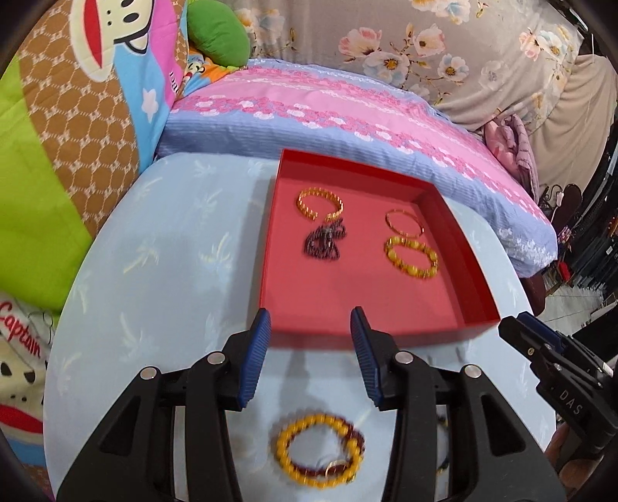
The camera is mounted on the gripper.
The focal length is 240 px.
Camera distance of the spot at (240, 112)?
14.8 inches

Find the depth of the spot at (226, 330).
7.2 inches

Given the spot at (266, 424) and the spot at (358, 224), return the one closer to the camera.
The spot at (266, 424)

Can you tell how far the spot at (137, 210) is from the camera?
9.3 inches

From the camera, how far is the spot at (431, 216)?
12.9 inches

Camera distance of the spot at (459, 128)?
35.5 inches

